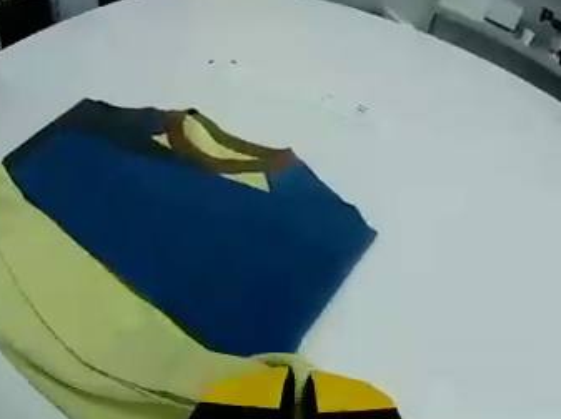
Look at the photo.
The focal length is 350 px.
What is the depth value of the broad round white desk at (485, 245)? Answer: The depth is 29.7 centimetres.
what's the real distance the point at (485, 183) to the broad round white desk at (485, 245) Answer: Close to 10.5 centimetres.
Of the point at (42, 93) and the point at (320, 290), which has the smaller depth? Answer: The point at (320, 290) is the nearer one.
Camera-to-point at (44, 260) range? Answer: I'd estimate 21.8 centimetres.
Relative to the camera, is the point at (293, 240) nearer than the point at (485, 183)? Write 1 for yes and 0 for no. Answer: 1
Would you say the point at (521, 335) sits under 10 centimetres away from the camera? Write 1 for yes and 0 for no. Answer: 0
